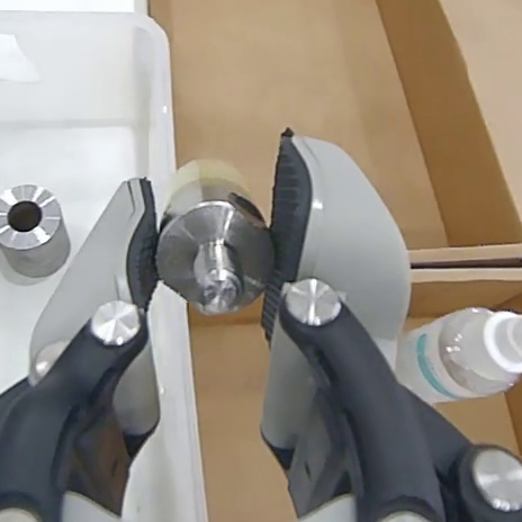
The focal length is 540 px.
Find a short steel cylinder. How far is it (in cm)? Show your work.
Position in the image: (206, 276)
Edge pixels: (160, 233), (272, 249)
Apparent size = √((272 - 160)² + (249 - 233)²) = 113 px
Real size ≈ 2.3 cm
Distance = focal length · real size / apparent size = 540 · 2.3 / 113 = 11.0 cm
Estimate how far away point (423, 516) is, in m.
0.060
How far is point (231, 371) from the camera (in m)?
0.318
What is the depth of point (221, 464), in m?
0.294
